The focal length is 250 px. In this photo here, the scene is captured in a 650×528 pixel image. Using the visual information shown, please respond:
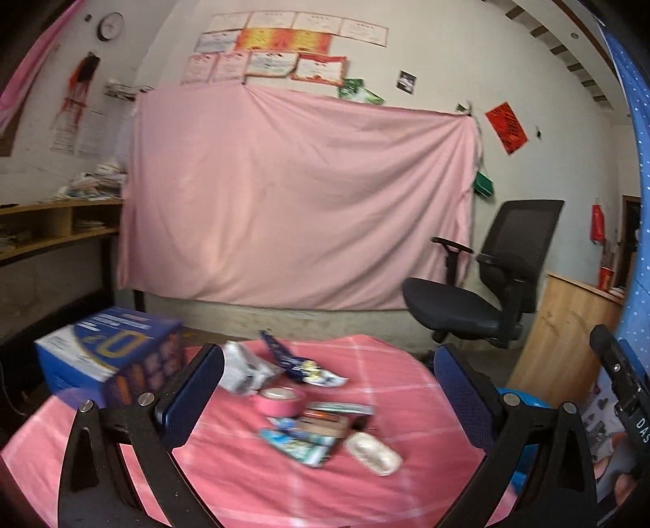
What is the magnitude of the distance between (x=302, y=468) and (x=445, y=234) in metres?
1.273

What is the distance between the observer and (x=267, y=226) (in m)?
1.144

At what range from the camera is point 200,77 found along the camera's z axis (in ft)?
3.024

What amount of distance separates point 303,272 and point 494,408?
116.4cm

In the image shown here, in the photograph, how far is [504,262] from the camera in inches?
21.77

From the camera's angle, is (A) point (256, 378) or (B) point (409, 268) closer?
(A) point (256, 378)

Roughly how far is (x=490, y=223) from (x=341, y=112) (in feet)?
3.500

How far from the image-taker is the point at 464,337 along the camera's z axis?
81.3 centimetres

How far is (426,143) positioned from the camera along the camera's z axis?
109.6 cm

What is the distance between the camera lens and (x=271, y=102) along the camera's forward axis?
1003mm

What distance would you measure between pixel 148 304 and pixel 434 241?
1.619 metres

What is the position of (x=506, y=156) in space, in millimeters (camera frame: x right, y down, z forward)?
(1173, -763, 1167)

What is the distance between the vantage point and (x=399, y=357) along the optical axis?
1.347ft

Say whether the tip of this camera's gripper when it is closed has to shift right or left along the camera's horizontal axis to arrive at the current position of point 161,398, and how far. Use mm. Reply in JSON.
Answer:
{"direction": "left", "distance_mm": 53}

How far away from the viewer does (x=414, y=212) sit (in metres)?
1.167

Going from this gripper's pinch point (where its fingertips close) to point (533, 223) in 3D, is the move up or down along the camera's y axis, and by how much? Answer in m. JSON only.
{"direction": "up", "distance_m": 0.231}

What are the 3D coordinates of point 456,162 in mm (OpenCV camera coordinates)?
(700, -601, 1106)

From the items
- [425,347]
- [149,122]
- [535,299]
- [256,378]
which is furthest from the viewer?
[425,347]

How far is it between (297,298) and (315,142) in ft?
2.542

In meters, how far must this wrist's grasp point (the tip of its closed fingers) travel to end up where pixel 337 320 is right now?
1.223

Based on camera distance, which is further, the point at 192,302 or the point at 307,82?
the point at 192,302

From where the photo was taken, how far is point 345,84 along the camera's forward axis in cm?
102.1

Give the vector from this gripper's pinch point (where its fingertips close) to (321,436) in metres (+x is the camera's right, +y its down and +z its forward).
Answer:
(-0.005, 0.128, 0.082)

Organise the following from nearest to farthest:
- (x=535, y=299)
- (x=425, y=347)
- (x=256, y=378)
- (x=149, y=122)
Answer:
(x=256, y=378) → (x=535, y=299) → (x=149, y=122) → (x=425, y=347)

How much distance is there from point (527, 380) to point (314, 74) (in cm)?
166.6

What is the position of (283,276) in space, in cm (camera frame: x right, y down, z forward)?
(-20.9, 1.2, 120.4)

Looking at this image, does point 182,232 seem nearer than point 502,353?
Yes
